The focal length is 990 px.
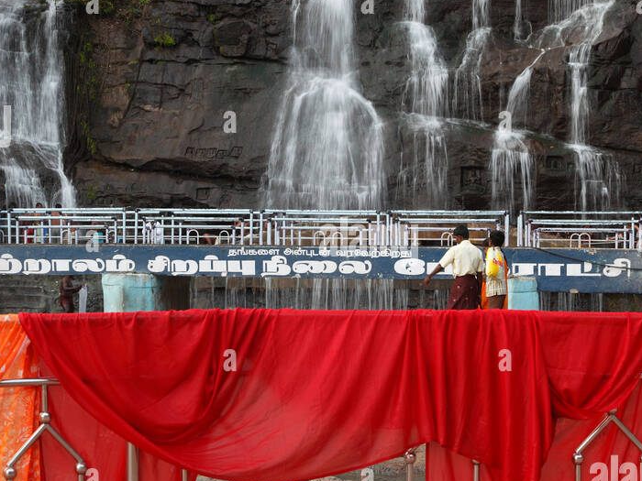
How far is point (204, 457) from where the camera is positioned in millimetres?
4924

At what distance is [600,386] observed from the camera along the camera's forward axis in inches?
194

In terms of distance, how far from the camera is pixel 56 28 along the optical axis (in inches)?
1200

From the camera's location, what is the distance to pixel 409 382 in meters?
5.01

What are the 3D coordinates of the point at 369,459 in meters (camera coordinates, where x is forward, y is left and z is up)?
(4.96, -0.24, -1.11)

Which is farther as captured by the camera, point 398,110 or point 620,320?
point 398,110

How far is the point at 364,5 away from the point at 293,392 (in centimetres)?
2680

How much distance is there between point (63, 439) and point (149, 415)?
0.47 m

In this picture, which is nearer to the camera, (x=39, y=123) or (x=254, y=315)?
(x=254, y=315)

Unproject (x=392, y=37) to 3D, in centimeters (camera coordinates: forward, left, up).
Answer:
(3038, -218, 621)

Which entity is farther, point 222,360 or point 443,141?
point 443,141

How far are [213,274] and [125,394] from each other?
15.8 metres

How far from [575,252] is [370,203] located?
9978 millimetres

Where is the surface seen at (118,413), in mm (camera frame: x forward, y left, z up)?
(4833, 985, -847)

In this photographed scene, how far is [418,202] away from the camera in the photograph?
27.9 meters

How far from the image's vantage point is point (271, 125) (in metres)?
29.4

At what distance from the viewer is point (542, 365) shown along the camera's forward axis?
490 centimetres

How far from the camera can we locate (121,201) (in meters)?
29.7

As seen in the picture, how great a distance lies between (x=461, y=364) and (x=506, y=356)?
232 millimetres

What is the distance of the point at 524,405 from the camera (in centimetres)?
494

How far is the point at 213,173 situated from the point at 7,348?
2500 centimetres
